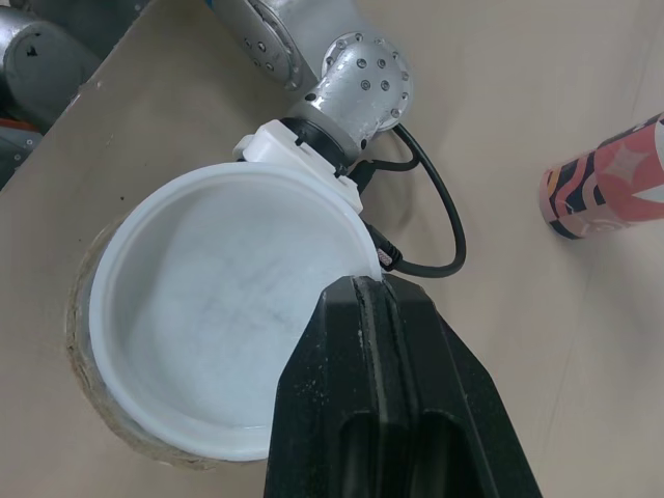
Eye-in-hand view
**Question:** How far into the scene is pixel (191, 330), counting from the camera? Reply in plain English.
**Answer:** Looks like 100 mm.

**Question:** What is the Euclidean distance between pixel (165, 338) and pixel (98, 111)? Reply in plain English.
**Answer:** Somewhere around 194 mm.

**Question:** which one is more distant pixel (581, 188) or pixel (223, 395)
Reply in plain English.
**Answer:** Pixel (581, 188) sits farther back.

